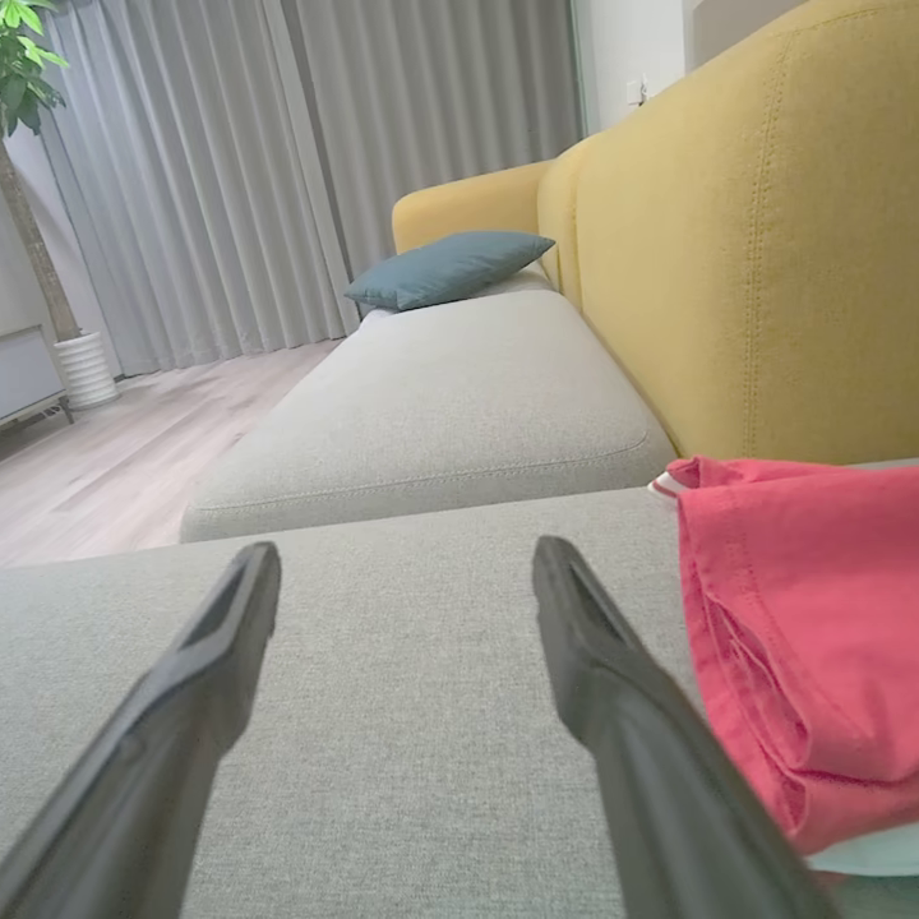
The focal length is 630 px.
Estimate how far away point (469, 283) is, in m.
1.663
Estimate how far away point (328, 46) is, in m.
3.242
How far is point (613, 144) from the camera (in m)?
1.018
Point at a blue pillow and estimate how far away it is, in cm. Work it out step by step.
Location: (439, 272)
Endpoints: (359, 303), (541, 236)
Apparent span = sqrt((541 - 359)**2 + (303 - 236)**2) = 194 px
Real span ~ 53.6 cm
Distance = focal length * real span / apparent span = 630 * 53.6 / 194 = 174.1 cm
